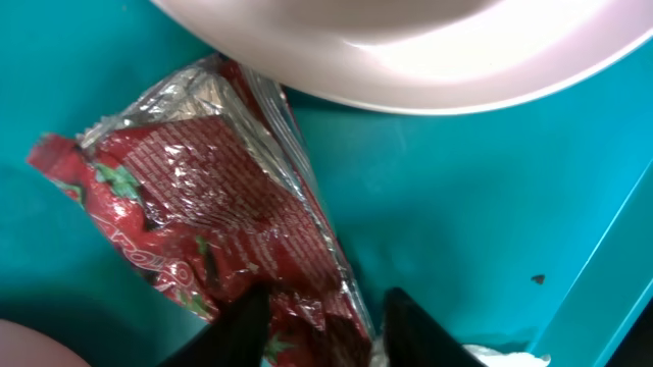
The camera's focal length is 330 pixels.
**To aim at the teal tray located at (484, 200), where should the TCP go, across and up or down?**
Right 5.5 centimeters and up 1.7 centimeters

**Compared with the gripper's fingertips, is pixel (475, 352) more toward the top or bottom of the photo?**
Bottom

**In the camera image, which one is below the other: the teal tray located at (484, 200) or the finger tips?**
The finger tips

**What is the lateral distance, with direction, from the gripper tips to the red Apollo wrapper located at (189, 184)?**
Left 2.9 centimeters

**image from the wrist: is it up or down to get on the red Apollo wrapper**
Up

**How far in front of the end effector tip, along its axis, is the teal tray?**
About 3.0 centimeters

